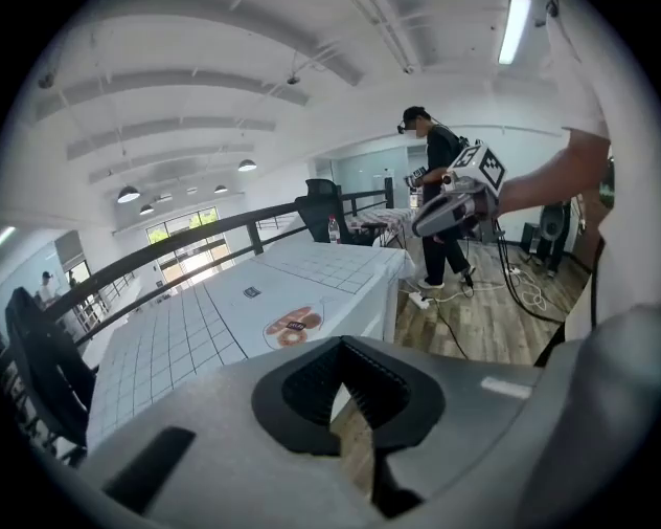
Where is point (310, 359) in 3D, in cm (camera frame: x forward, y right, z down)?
(7.9, -1.1, 5.2)

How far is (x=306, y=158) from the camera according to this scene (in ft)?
11.557

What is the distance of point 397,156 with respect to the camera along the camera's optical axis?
3.501 m

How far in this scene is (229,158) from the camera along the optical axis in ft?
13.302

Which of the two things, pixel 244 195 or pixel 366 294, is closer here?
pixel 366 294

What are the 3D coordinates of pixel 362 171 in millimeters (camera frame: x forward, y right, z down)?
(4118, 911, -2701)

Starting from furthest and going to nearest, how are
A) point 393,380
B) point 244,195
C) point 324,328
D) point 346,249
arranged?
1. point 244,195
2. point 346,249
3. point 324,328
4. point 393,380

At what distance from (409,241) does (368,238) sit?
214.1 cm

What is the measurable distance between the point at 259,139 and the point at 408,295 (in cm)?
554.1

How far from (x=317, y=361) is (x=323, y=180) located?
1.362 metres

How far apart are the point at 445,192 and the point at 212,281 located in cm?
93.0

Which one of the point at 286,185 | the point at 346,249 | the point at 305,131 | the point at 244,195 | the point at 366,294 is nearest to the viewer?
the point at 366,294

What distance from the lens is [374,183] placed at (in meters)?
4.058

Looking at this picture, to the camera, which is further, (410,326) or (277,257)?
(410,326)

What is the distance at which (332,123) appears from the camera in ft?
9.252

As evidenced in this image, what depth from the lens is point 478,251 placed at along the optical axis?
198.7 centimetres

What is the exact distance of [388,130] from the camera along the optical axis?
2328 millimetres

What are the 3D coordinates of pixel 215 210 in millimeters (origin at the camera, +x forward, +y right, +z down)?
(4788, -4097, -1924)

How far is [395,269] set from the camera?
55.3cm

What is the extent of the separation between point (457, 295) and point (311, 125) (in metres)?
4.455

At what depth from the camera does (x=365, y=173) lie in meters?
4.095

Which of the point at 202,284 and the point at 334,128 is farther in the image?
the point at 334,128

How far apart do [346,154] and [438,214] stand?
4952 millimetres
